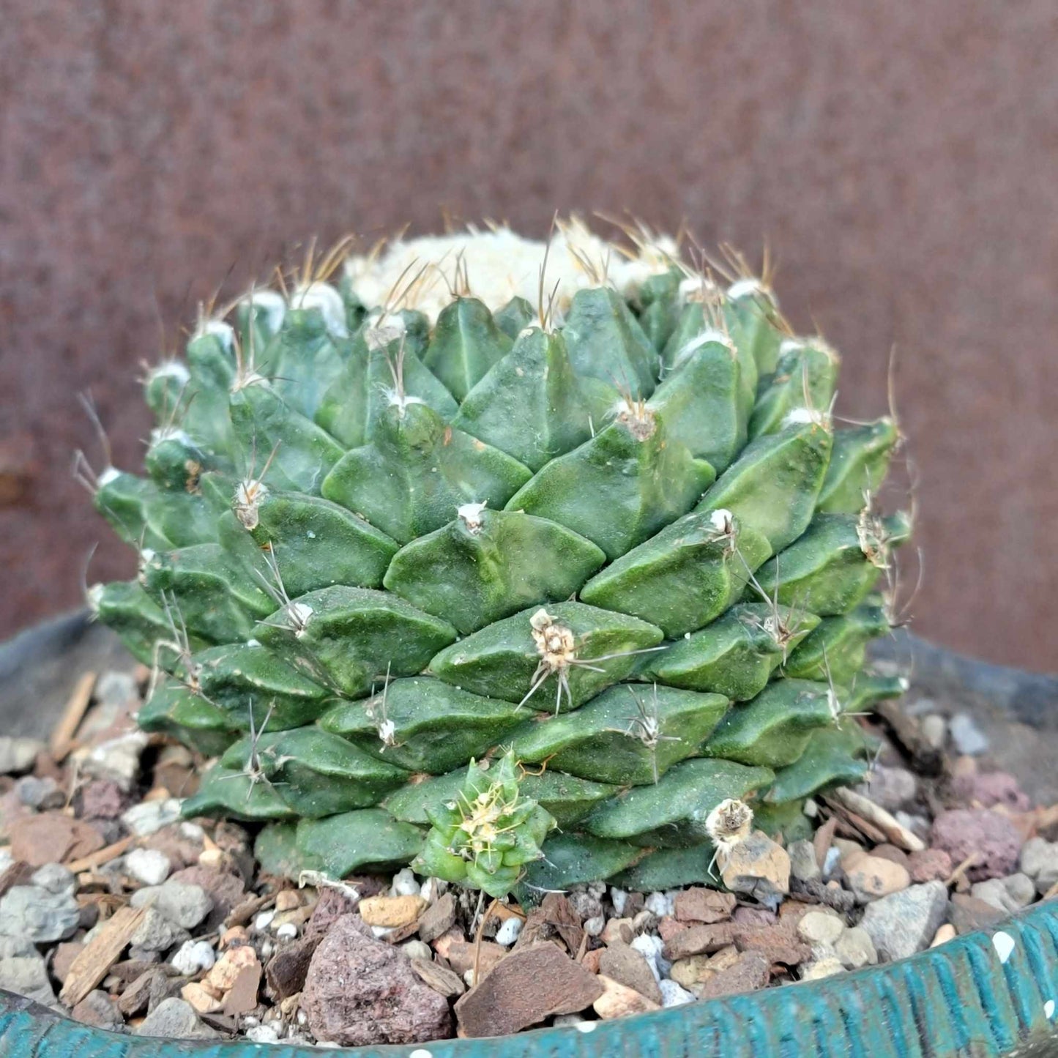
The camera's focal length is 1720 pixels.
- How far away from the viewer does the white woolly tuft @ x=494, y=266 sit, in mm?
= 239
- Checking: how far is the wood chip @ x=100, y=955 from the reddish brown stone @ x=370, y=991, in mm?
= 40
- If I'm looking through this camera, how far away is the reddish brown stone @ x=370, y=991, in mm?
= 200
